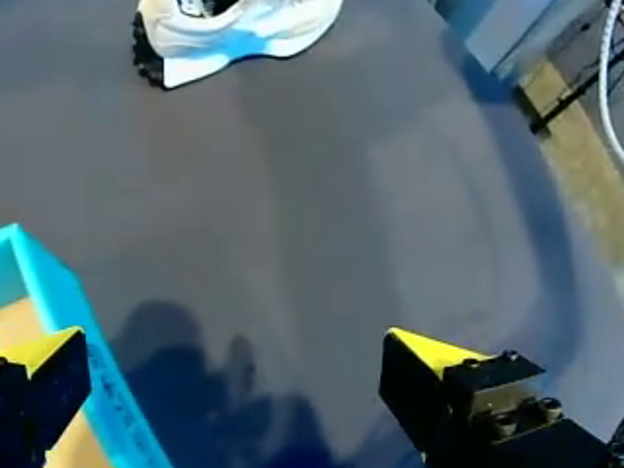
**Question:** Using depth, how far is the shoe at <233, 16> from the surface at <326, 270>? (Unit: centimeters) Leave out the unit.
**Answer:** 27.3

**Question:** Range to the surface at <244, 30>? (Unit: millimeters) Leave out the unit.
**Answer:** 394

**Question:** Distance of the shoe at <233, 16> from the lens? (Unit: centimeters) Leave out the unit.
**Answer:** 36.8

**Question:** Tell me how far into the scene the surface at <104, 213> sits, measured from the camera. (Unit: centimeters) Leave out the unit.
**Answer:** 36.0

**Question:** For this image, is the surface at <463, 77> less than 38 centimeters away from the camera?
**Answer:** nope

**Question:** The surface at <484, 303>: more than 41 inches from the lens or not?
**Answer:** nope

